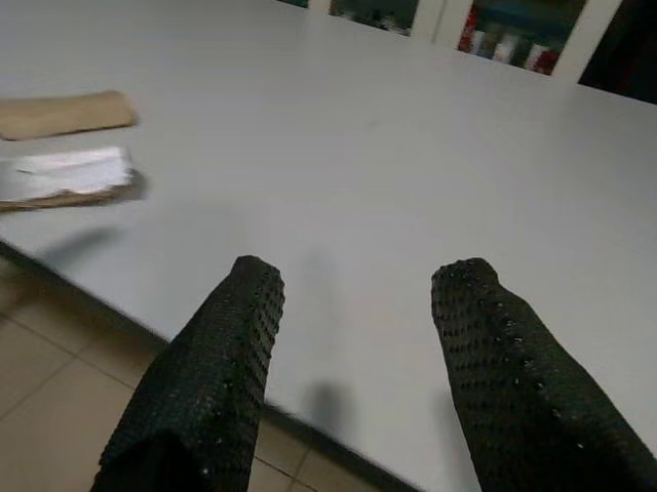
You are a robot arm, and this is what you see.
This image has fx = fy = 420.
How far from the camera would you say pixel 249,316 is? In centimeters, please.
7.3 centimeters
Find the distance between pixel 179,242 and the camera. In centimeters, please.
20.2 centimeters
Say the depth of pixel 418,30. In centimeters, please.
99.8 centimeters
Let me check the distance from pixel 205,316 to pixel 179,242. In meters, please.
0.141 meters
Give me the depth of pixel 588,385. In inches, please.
2.4 inches
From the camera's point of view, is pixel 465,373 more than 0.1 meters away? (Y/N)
N
